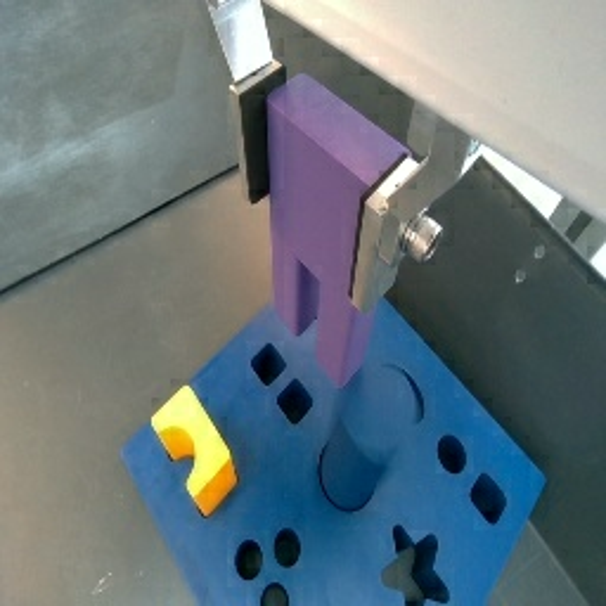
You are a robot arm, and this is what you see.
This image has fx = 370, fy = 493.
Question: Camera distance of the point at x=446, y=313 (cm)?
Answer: It's 33.7 cm away.

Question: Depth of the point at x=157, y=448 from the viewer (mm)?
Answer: 274 mm from the camera.

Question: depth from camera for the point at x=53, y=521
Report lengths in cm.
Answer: Looks like 29.5 cm.

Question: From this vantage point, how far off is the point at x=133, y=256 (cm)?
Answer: About 40.4 cm from the camera.

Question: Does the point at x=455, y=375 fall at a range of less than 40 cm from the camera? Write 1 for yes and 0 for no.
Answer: 1

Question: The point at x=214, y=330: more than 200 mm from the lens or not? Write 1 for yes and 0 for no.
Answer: 1

